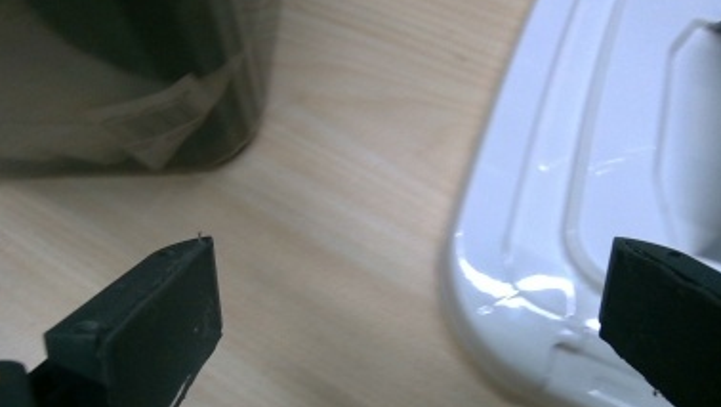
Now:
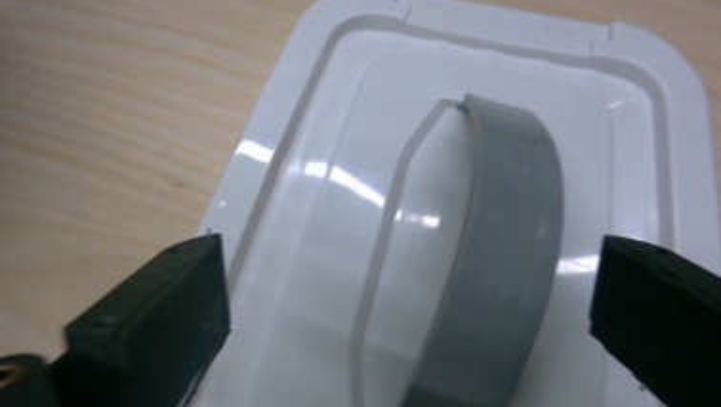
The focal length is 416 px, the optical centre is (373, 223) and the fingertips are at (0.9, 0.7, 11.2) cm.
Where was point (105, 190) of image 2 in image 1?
[401, 55]
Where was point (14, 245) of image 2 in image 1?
[330, 83]
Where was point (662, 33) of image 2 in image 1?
out of view
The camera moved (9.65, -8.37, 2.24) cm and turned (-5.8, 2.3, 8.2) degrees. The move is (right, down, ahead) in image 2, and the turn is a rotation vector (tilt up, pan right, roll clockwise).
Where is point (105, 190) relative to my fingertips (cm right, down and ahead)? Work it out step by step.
Same point in image 1: (401, 55)
Lens distortion: small
Corrected for the turn = (401, 55) rotated by (5.8, -2.3, -8.2) degrees = (357, 3)
Shift in x = 357 − 105 = 252 px
Pixels from centre = 357 − 373 = -16 px
Depth = (focal length × move right − pixels from centre × move ahead) ÷ shift = (416 × 9.65 − (-16) × 2.24) ÷ 252 = (4014.4 − (-35.84)) ÷ 252 = 4050.24 ÷ 252 = 16.1 cm
Right of the camera = (x − centre x) × depth ÷ focal length = (105 − 373) × 16.1 ÷ 416 = -10.4 cm
Down from the camera = (y − centre y) × depth ÷ focal length = (190 − 223) × 16.1 ÷ 416 = -1.3 cm
Offset = (right, down, depth) − fingertips = (-10.4, -1.3, 16.1) − (0.9, 0.7, 11.2) = (-11.3, -2.0, 4.9) cm
If I closed now, would that point be between the fingertips? no
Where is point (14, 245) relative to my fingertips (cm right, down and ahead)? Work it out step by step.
Same point in image 1: (330, 83)
Lens distortion: small
Corrected for the turn = (330, 83) rotated by (5.8, -2.3, -8.2) degrees = (287, 43)
Shift in x = 287 − 14 = 273 px
Pixels from centre = 287 − 373 = -86 px
Depth = (focal length × move right − pixels from centre × move ahead) ÷ shift = (416 × 9.65 − (-86) × 2.24) ÷ 273 = (4014.4 − (-192.64)) ÷ 273 = 4207.04 ÷ 273 = 15.4 cm
Right of the camera = (x − centre x) × depth ÷ focal length = (14 − 373) × 15.4 ÷ 416 = -13.3 cm
Down from the camera = (y − centre y) × depth ÷ focal length = (245 − 223) × 15.4 ÷ 416 = 0.8 cm
Offset = (right, down, depth) − fingertips = (-13.3, 0.8, 15.4) − (0.9, 0.7, 11.2) = (-14.2, 0.1, 4.2) cm
If I closed now, would that point be between the fingertips? no
